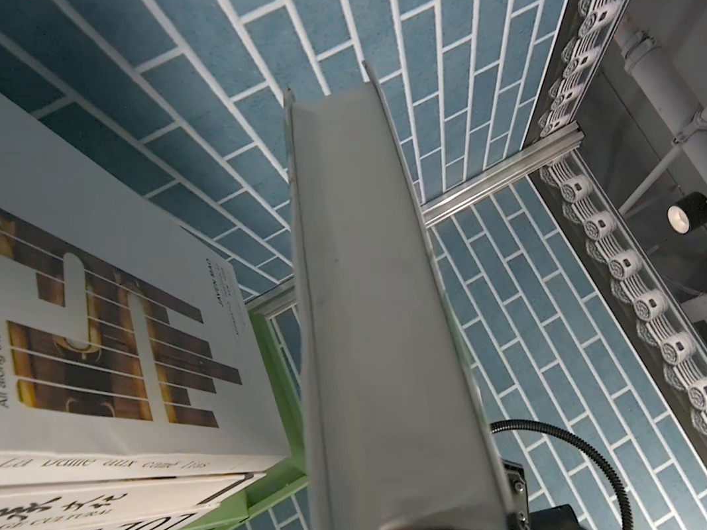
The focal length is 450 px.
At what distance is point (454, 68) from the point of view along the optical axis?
503 mm

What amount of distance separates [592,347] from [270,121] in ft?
1.94

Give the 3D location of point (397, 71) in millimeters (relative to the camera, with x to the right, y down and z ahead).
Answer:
(52, -187, 476)

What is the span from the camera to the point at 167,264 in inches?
13.02

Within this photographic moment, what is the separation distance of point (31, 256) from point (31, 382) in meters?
0.06

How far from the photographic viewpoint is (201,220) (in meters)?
0.57

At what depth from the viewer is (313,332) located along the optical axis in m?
0.12

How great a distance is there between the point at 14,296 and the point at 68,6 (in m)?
0.20

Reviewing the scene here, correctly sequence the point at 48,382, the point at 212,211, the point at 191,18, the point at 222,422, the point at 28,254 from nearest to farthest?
the point at 48,382 < the point at 28,254 < the point at 222,422 < the point at 191,18 < the point at 212,211

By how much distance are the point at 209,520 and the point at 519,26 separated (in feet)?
1.85

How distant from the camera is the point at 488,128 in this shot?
25.98 inches

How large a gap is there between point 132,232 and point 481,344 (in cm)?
57.6

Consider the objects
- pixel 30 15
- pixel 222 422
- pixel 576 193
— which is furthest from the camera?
pixel 576 193

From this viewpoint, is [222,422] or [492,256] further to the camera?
[492,256]

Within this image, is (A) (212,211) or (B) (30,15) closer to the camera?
(B) (30,15)

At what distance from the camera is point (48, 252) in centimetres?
23.8

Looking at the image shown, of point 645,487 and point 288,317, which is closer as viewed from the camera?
point 645,487

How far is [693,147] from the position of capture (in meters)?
1.89

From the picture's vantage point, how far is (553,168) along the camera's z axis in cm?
78.7

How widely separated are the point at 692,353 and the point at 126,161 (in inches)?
32.19

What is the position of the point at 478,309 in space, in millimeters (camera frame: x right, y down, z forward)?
(225, 77, 756)

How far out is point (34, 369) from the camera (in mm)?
199

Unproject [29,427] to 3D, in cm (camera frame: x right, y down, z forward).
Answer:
(-11.0, 5.4, 18.3)
